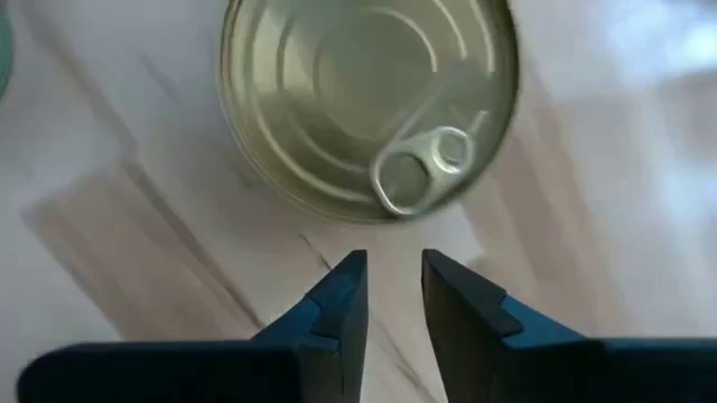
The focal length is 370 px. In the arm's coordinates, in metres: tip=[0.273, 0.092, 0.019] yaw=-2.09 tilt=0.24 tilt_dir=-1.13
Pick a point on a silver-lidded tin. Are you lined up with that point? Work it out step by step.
Silver-lidded tin: at (370, 83)
Spot straight below the gripper: (381, 237)
Error right in the image ≈ -0.007 m
Error up in the image ≈ 0.053 m
Image right, in the arm's axes = (cos(yaw), sin(yaw)) = (cos(-2.09), sin(-2.09)) = (-0.496, -0.868)
Image up, in the arm's axes = (-sin(yaw), cos(yaw)) = (0.868, -0.496)
Move = error right × image right + error up × image up = -0.007 × (-0.496, -0.868) + 0.053 × (0.868, -0.496) = (0.049, -0.020) m
Goal = tip + move = (0.273, 0.092) + (0.049, -0.020) = (0.322, 0.072) m
Distance to move = √(0.049² + (-0.020)²) = 0.053 m
Lined up (within 0.02 m)? 0.053 ≥ 0.02, so no
